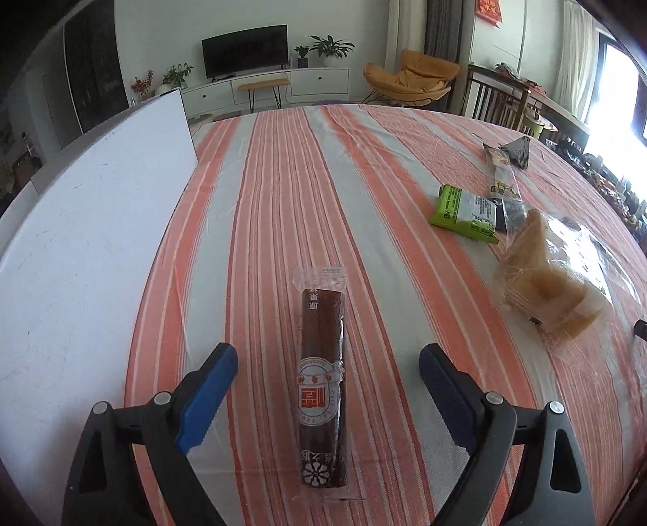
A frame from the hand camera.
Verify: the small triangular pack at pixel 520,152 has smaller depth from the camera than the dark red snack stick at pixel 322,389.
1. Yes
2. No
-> 2
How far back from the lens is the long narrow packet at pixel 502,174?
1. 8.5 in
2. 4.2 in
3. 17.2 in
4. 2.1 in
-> 1
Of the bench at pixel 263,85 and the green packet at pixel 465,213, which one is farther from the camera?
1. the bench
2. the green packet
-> 1
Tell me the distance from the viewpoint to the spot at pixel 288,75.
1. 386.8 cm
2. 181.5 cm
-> 2
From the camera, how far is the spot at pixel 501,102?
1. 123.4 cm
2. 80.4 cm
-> 1
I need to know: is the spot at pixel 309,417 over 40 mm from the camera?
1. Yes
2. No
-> 1
